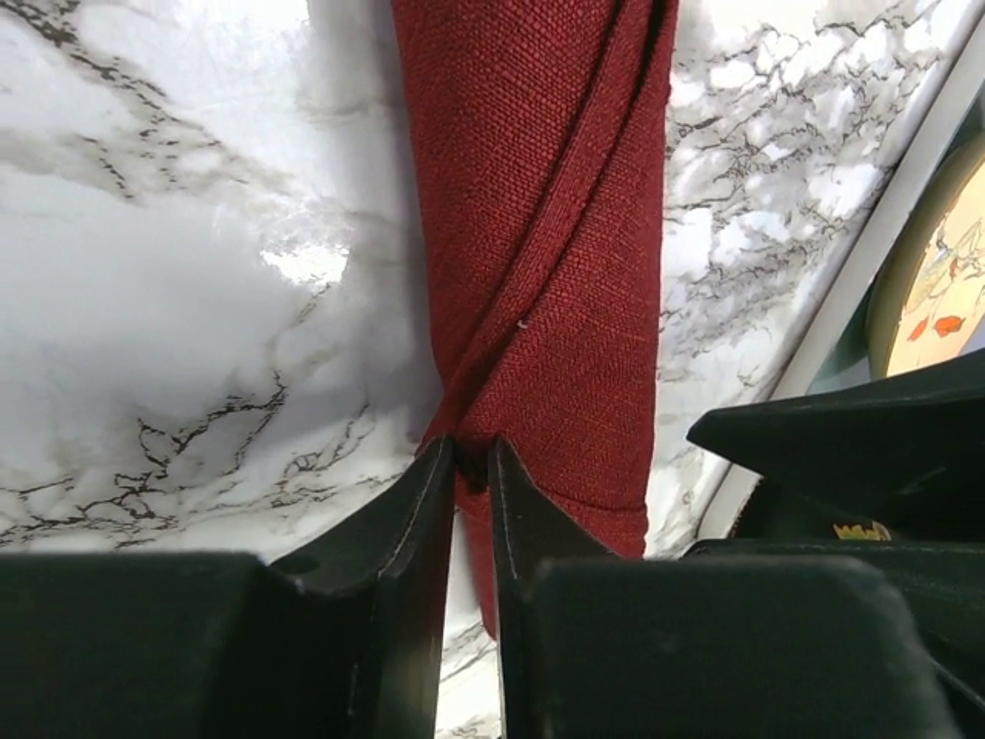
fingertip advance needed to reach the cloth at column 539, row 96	3.2 centimetres
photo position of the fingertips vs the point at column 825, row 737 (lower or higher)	Higher
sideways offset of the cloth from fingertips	Right 1.4 centimetres
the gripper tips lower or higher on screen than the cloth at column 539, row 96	Lower
